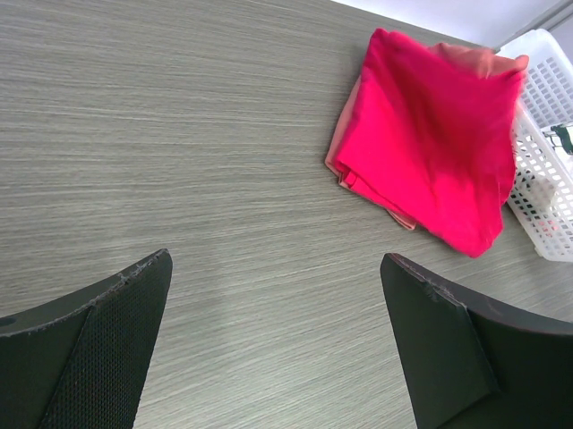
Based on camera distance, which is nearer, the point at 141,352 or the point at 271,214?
the point at 141,352

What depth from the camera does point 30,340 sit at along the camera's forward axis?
6.5 centimetres

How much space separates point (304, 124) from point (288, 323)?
0.713 ft

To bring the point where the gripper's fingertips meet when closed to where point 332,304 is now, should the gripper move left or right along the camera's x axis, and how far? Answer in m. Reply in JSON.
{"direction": "right", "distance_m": 0.047}

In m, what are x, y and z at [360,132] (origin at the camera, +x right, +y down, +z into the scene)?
(0.081, -0.093, 0.391)

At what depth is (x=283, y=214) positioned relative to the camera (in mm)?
345

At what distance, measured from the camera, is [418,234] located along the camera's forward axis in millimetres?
427

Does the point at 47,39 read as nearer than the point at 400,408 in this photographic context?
Yes

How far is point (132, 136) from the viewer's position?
298 millimetres

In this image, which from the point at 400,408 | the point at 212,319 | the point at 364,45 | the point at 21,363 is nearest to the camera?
the point at 21,363

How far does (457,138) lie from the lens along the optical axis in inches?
16.64

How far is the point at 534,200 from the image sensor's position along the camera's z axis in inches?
19.79

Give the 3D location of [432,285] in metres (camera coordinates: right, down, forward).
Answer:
(0.043, 0.020, 0.103)

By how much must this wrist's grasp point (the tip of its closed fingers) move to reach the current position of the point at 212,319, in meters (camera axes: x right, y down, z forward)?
(-0.056, 0.064, 0.131)

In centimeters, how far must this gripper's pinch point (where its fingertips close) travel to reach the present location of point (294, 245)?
19.0

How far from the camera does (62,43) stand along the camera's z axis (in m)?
0.296

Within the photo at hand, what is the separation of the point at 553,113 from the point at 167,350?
72.6 cm

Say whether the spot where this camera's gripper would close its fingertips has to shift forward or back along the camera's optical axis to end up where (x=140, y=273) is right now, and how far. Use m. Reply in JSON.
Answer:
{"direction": "back", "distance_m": 0.034}

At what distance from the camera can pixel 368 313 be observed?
0.355 metres

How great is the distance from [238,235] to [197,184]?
5.8cm

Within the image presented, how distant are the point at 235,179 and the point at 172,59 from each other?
13.5cm

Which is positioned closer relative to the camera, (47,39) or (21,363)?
(21,363)

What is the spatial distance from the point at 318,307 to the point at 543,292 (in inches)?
15.74

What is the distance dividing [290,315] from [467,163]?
0.289 metres

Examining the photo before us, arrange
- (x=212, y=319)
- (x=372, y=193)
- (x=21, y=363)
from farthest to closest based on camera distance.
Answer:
(x=372, y=193) > (x=212, y=319) > (x=21, y=363)

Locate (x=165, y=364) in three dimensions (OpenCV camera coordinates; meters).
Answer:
(-0.089, 0.108, 0.255)

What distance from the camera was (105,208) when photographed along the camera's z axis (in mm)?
270
